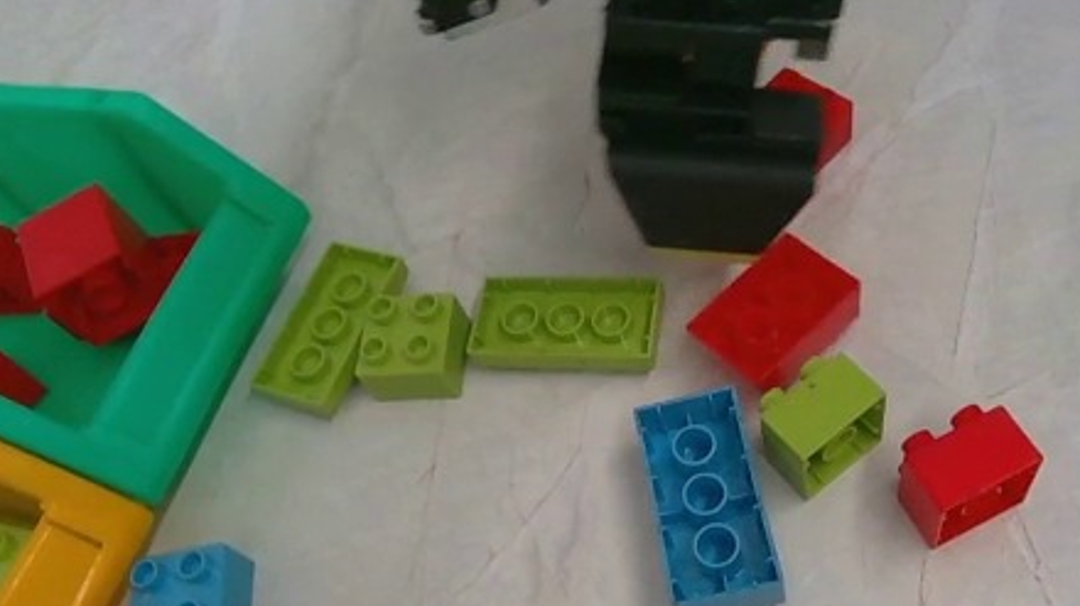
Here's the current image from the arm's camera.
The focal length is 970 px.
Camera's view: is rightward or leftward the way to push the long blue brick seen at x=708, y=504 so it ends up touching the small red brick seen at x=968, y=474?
rightward
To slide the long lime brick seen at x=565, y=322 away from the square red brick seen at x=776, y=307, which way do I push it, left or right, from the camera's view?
left
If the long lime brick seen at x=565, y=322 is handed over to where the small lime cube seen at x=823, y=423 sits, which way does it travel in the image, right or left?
right
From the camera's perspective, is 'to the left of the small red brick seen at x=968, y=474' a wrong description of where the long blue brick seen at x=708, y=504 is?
no
